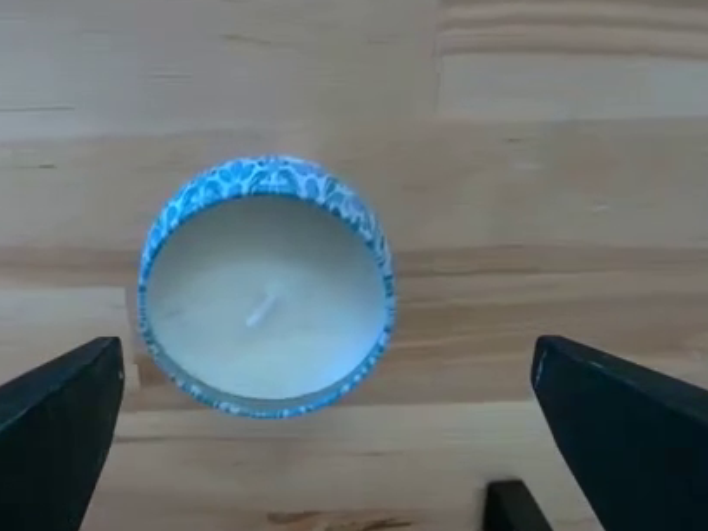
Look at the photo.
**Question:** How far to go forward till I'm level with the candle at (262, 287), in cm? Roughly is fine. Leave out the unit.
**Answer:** 3

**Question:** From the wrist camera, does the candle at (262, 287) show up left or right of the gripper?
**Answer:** left

